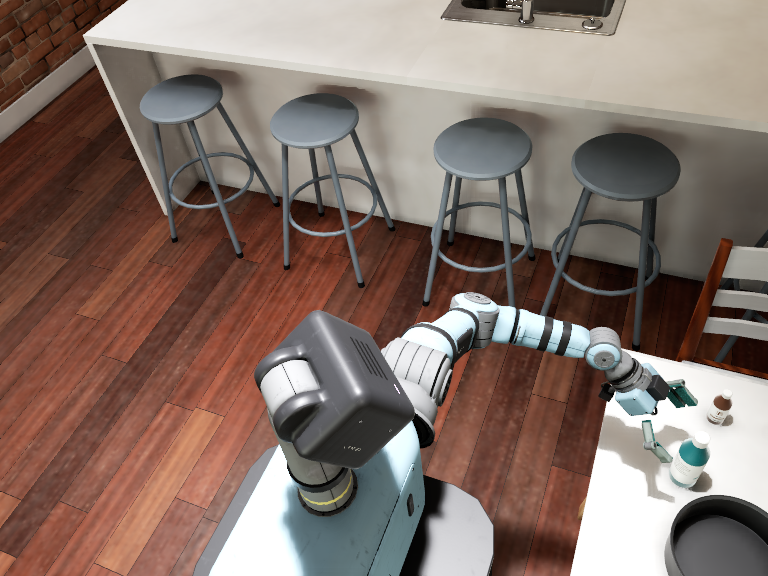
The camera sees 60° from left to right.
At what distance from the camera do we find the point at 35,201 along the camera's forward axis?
133.37 inches

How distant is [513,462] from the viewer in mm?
2198

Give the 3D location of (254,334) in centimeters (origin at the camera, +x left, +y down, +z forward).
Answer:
(51.9, 18.6, 266.7)

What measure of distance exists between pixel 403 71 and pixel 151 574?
1771 millimetres

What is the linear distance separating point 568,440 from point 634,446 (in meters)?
0.88

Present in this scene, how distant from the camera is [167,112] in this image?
8.387ft

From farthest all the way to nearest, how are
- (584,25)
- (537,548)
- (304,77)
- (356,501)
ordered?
(304,77)
(584,25)
(537,548)
(356,501)

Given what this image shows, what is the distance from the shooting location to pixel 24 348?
107.65 inches

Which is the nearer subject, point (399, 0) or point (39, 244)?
point (399, 0)

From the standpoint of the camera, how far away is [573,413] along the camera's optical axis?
90.42 inches

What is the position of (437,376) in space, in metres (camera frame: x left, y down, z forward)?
(-0.072, 0.119, 0.892)

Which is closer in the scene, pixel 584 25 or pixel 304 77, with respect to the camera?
pixel 584 25

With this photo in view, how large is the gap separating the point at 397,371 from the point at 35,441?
2.06 meters

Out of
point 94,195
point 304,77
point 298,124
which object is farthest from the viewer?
point 94,195

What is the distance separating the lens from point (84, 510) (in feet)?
7.32

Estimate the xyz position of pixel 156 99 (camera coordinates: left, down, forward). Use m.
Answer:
(0.898, -0.744, 2.628)

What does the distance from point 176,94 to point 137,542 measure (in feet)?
5.45

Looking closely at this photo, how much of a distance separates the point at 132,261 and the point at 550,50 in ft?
6.56

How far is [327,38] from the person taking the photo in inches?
91.98

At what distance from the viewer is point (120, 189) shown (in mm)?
3386

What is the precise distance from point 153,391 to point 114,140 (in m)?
1.79

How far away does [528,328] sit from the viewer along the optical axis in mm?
1175

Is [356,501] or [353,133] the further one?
[353,133]
